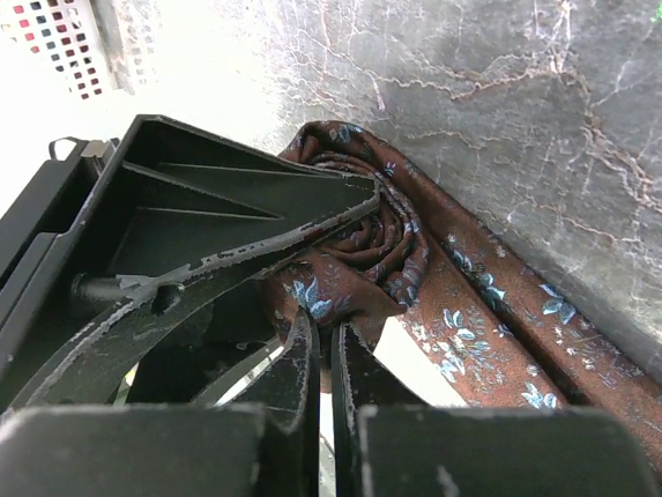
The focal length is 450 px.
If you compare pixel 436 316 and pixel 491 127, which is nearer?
pixel 491 127

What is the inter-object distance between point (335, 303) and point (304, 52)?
0.105 metres

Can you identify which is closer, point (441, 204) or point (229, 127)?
point (441, 204)

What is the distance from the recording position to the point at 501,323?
13.6 centimetres

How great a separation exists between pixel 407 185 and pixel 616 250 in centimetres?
6.5

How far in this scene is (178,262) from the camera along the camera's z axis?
0.124 m

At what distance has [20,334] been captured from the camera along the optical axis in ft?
0.300

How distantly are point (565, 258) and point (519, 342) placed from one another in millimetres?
31

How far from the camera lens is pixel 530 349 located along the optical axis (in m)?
0.132

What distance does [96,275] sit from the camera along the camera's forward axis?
11.3 cm

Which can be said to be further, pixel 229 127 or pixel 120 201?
pixel 229 127

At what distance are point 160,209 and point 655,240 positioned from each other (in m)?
0.129

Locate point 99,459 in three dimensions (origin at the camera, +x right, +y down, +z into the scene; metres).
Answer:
(-0.017, 0.015, 0.032)

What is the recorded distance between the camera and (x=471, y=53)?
0.387 ft

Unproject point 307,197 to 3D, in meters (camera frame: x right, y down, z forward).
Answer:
(-0.007, -0.016, 0.143)

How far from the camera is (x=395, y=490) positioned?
0.099ft

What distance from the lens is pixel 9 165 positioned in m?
0.679

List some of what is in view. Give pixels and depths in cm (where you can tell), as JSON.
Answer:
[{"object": "grey table", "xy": [547, 86], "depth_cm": 10.5}, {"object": "maroon tie", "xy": [495, 346]}]
